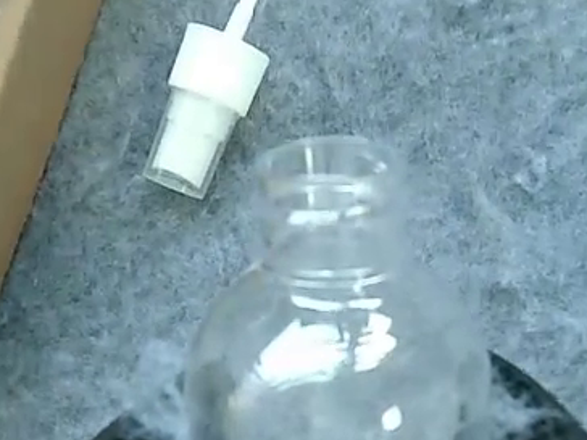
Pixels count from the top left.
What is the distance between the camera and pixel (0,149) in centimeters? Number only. 17.3
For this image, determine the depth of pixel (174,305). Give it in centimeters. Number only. 20.1
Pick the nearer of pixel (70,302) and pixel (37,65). pixel (37,65)
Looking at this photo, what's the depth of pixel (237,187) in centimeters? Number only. 20.2
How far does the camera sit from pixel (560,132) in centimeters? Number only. 19.4
